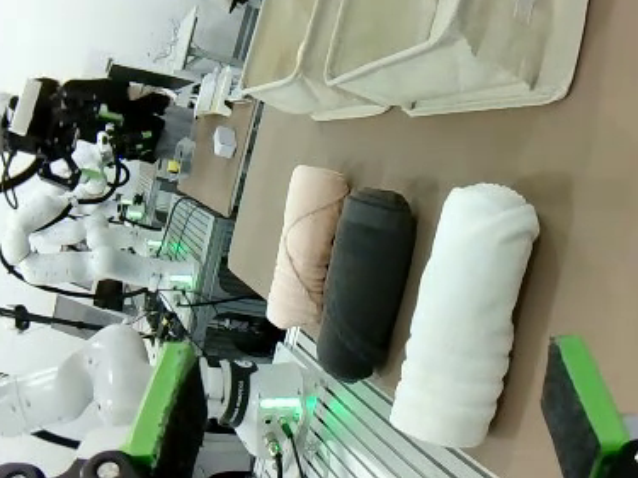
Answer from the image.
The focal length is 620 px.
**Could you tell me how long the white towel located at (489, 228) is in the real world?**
8.3 inches.

